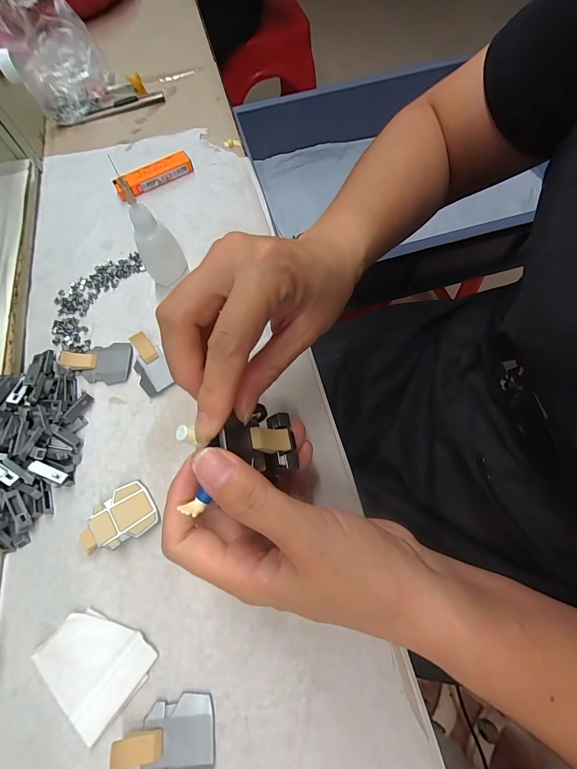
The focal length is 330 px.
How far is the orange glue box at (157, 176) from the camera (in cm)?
33.7
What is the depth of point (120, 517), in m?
0.207
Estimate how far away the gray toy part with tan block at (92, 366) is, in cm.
25.6
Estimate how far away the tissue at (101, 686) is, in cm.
18.6
